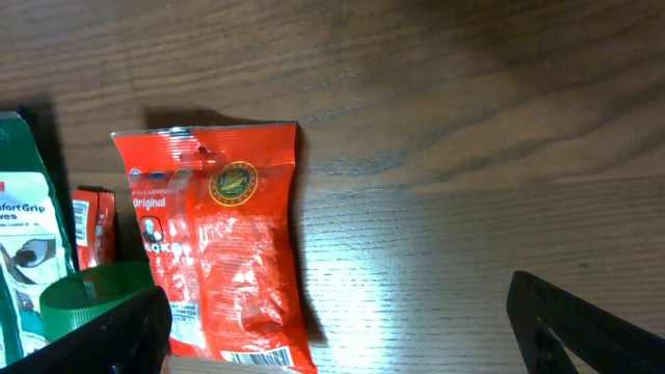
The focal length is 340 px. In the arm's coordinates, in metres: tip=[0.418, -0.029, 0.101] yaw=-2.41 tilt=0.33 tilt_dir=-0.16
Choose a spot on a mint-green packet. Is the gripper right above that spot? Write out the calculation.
Mint-green packet: at (35, 248)
Where the gripper would land: (369, 213)
Error right in the image ≈ -0.247 m
Error up in the image ≈ -0.038 m
Image right, in the arm's axes = (cos(yaw), sin(yaw)) = (cos(-2.41), sin(-2.41)) = (-0.744, -0.668)
Image up, in the arm's axes = (-sin(yaw), cos(yaw)) = (0.668, -0.744)
Move = error right × image right + error up × image up = -0.247 × (-0.744, -0.668) + (-0.038) × (0.668, -0.744) = (0.158, 0.193) m
Goal = tip + move = (0.418, -0.029) + (0.158, 0.193) = (0.576, 0.164) m
Length of the move = √(0.158² + 0.193²) = 0.249 m
Lined up (within 0.02 m)? 0.249 ≥ 0.02, so no
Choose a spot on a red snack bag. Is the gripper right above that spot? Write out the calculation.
Red snack bag: at (94, 203)
Where the gripper would land: (369, 213)
Error right in the image ≈ -0.197 m
Error up in the image ≈ -0.003 m
Image right, in the arm's axes = (cos(yaw), sin(yaw)) = (cos(-2.41), sin(-2.41)) = (-0.744, -0.668)
Image up, in the arm's axes = (-sin(yaw), cos(yaw)) = (0.668, -0.744)
Move = error right × image right + error up × image up = -0.197 × (-0.744, -0.668) + (-0.003) × (0.668, -0.744) = (0.145, 0.134) m
Goal = tip + move = (0.418, -0.029) + (0.145, 0.134) = (0.563, 0.105) m
Length of the move = √(0.145² + 0.134²) = 0.197 m
Lined up (within 0.02 m)? 0.197 ≥ 0.02, so no
